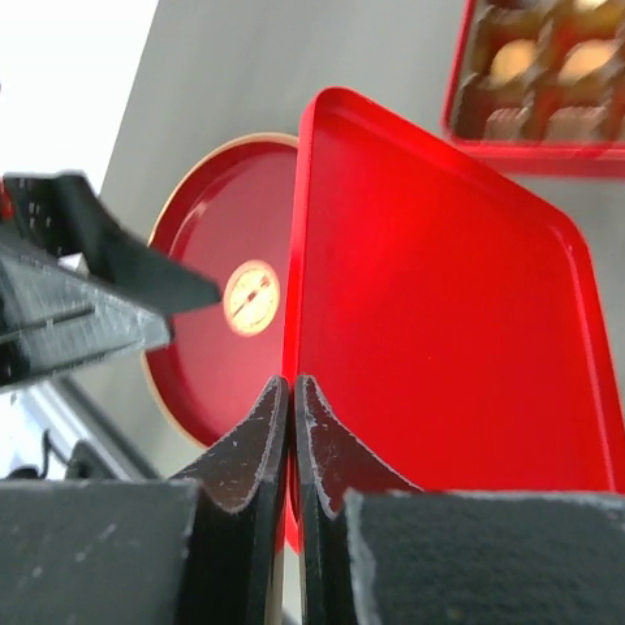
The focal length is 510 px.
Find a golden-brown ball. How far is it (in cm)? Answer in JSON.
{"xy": [514, 60], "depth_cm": 34.0}
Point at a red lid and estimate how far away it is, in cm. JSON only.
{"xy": [449, 326], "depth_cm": 20.6}
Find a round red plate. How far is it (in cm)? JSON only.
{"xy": [195, 371], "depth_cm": 53.9}
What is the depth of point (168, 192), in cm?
59.8
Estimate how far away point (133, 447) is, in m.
0.605
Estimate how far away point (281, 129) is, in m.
0.494
